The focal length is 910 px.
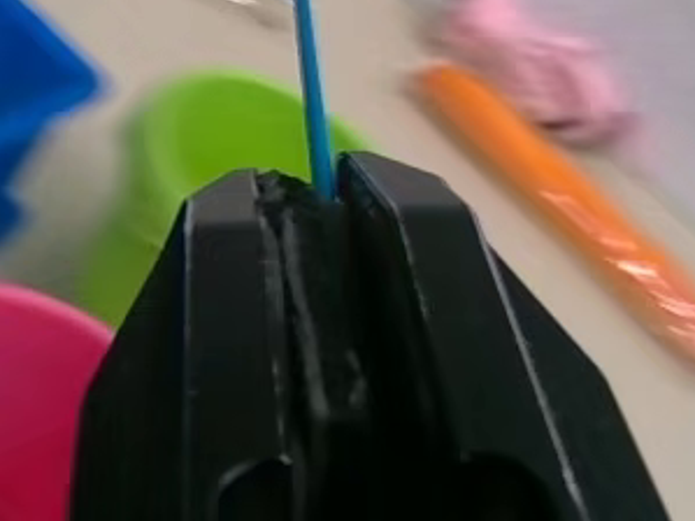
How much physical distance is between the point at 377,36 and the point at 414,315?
2.042 ft

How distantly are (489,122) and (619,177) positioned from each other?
0.169 metres

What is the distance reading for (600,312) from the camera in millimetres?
611

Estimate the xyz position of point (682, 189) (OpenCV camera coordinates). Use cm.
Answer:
(25.2, -5.6, 73.4)

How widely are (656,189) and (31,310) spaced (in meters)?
0.619

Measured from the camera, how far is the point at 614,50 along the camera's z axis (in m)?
0.697

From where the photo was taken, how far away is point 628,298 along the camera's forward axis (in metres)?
0.613

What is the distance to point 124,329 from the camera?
0.068 meters

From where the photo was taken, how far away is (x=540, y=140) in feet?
2.033

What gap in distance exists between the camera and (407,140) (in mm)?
594

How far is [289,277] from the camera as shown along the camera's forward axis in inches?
2.84

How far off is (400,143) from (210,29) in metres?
0.140

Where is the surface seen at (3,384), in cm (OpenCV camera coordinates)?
(-8.3, 3.0, 21.4)

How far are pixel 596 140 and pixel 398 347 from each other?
686 mm

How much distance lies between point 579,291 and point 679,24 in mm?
220

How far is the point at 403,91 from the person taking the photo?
63.4 centimetres

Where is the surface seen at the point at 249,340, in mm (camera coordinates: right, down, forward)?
(-7, 5, 63)

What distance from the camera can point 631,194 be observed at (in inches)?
29.04
